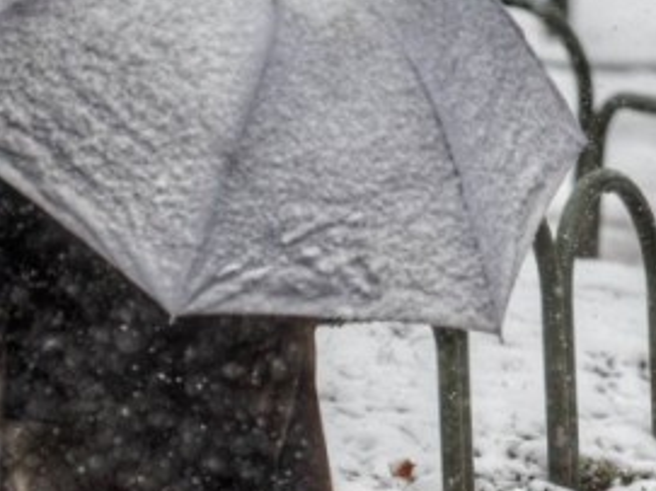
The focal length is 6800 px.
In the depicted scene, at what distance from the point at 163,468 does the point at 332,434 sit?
4.21m

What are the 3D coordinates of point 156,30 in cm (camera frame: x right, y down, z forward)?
(-27, -34, 1073)

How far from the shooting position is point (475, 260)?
1080 cm

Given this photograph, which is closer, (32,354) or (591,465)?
(32,354)

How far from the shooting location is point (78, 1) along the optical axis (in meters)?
10.8

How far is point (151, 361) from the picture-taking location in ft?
37.5

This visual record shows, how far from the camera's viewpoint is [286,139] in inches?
417

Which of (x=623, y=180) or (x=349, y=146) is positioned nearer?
(x=349, y=146)

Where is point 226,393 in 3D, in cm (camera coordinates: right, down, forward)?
(-17, 25, 1155)

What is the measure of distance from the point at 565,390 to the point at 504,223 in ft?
14.7

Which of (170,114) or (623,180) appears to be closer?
(170,114)

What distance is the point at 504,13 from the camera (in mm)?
11635

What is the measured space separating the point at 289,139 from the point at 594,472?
5409 millimetres

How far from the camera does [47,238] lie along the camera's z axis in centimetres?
1128

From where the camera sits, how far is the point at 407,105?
10.8 meters

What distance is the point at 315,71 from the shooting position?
421 inches

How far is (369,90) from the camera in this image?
35.4ft

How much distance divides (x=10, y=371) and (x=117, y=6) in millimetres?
896

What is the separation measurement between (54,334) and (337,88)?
2.90 ft

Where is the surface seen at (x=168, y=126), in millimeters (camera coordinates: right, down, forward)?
(-249, -185, 10581)

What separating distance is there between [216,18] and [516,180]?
0.74 metres
